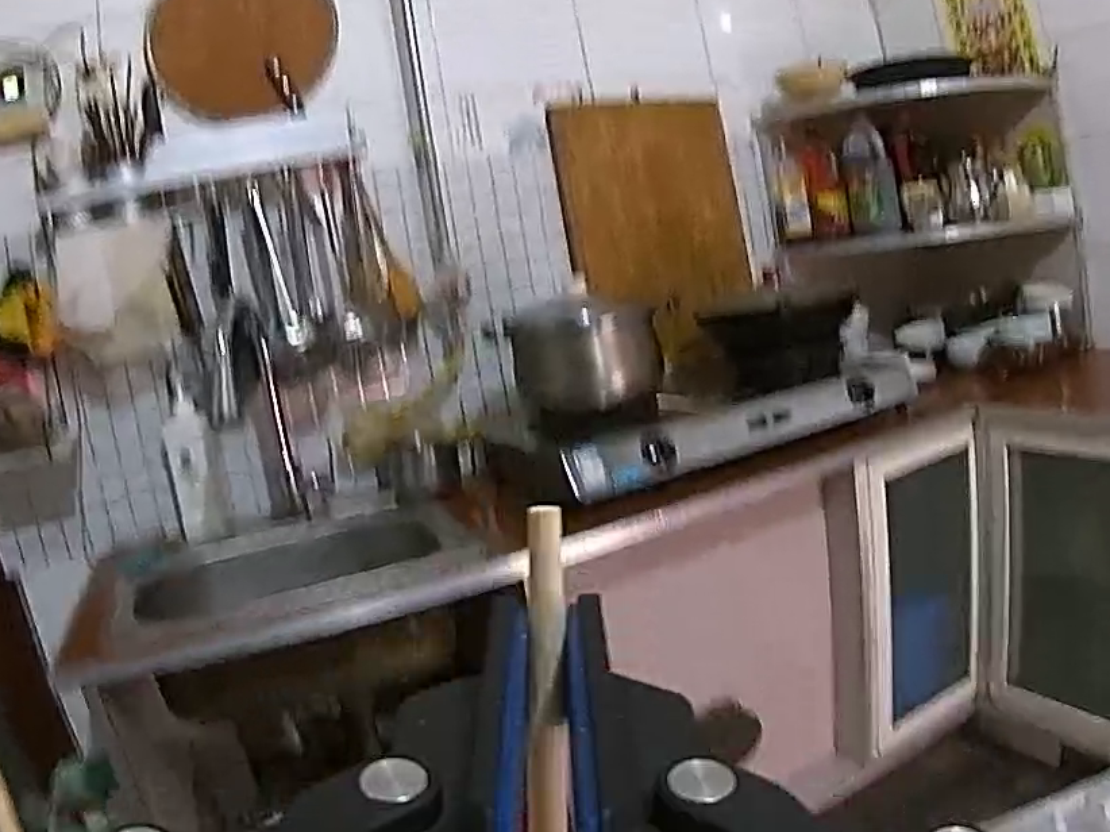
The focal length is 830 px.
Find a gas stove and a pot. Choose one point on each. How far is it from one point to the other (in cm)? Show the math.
Gas stove: pixel (571, 469), depth: about 115.1 cm
Pot: pixel (586, 359), depth: about 127.6 cm
Offset across the image: about 16.0 cm
Depth offset = 127.6 - 115.1 = 12.5 cm
Total distance = sqrt(offset across the image^2 + depth offset^2) = sqrt(16.0^2 + 12.5^2) = 20.3 cm
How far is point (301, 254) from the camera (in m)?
1.404
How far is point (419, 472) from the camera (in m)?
1.457
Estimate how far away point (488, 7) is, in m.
1.582
